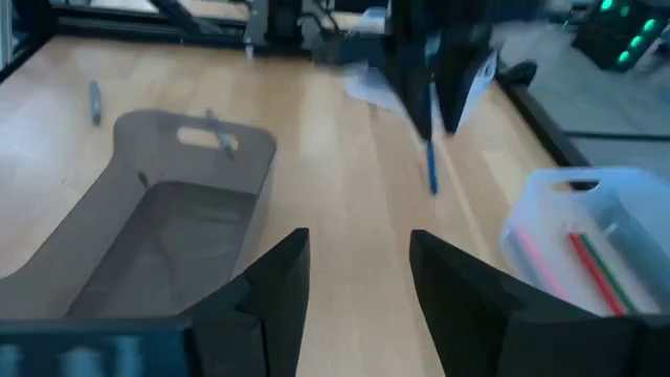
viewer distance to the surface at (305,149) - 16 inches.
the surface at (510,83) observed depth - 22 inches.
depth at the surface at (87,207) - 10 inches.
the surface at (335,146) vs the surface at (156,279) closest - The surface at (156,279).
